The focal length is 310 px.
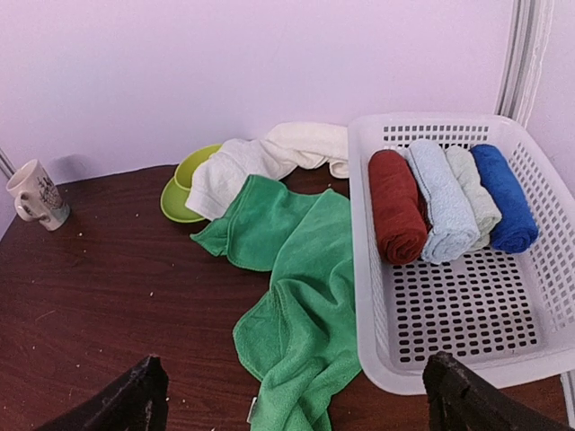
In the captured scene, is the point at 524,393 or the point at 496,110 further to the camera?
the point at 496,110

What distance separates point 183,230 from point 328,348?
28.7 cm

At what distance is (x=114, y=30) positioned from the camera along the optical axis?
0.378 m

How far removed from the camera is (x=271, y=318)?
0.332 meters

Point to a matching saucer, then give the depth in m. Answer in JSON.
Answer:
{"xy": [175, 206], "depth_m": 0.478}

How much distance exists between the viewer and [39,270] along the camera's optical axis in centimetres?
44.7

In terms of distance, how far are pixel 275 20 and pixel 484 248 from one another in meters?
0.423

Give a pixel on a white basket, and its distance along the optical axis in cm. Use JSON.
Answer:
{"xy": [467, 332], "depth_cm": 27.7}

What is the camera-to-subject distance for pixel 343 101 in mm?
463

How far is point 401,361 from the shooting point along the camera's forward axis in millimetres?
273

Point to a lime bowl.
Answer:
[191,164]

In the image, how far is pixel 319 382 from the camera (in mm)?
259

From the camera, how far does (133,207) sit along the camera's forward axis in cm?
51.4

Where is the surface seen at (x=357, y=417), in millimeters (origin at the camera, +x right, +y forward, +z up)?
(64, 248, -201)

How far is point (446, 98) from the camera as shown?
434 mm

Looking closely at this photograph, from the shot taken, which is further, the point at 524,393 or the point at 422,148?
the point at 422,148

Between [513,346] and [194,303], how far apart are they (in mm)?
388

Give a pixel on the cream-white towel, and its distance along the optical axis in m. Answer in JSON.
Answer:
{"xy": [269, 154], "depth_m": 0.478}

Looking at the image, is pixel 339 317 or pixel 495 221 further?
pixel 495 221

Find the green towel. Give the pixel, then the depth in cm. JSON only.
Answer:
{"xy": [301, 296], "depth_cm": 30.3}

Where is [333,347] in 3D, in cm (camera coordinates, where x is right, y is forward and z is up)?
(4.3, 29.2, -13.9)

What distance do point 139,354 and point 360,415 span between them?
271 mm
